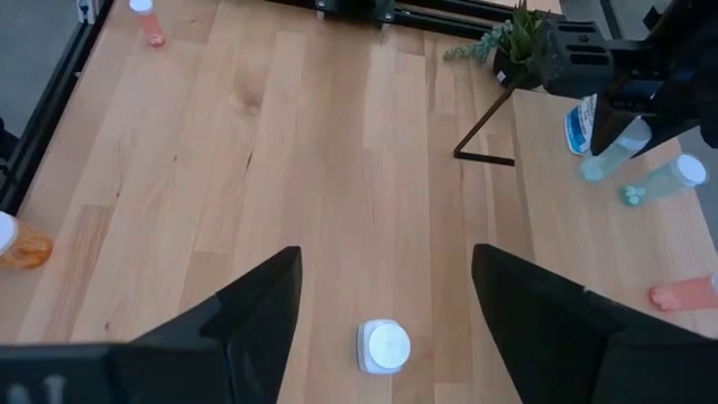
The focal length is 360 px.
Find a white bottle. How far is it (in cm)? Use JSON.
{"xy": [385, 345], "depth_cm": 32.4}
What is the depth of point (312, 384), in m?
0.38
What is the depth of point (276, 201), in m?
0.45
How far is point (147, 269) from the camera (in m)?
0.40
